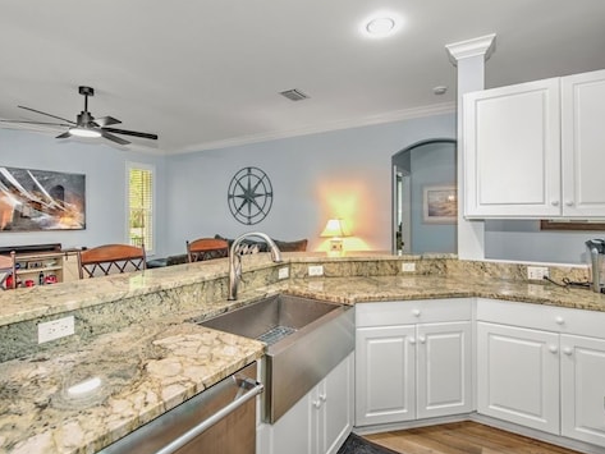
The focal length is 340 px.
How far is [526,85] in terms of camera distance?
2.30m

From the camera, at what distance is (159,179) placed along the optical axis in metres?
6.73

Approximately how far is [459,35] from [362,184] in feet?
7.93

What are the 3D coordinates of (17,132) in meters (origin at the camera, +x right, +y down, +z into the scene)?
(-4.09, -1.36, 4.61)

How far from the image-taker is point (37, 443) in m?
0.69

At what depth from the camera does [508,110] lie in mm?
2347

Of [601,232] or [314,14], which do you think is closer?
[314,14]

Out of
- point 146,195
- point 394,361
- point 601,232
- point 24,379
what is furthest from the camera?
point 146,195

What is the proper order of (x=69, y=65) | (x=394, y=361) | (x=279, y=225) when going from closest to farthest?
1. (x=394, y=361)
2. (x=69, y=65)
3. (x=279, y=225)

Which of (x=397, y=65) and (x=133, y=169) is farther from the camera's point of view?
(x=133, y=169)

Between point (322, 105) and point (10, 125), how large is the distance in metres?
4.33

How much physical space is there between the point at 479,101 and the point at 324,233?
2.67m

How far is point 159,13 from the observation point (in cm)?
214

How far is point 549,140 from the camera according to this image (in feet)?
7.35

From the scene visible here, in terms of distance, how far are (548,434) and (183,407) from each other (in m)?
2.21

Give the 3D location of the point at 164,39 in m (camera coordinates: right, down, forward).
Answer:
(-1.04, -1.42, 2.46)

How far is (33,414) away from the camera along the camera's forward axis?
793mm

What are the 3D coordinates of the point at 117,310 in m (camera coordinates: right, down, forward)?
(-0.78, 0.35, 1.40)

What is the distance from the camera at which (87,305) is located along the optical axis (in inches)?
50.5

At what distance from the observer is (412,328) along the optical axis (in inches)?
84.4

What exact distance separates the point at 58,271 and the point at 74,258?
310mm

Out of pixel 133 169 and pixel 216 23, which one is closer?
pixel 216 23

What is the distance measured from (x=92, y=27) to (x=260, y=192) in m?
3.55
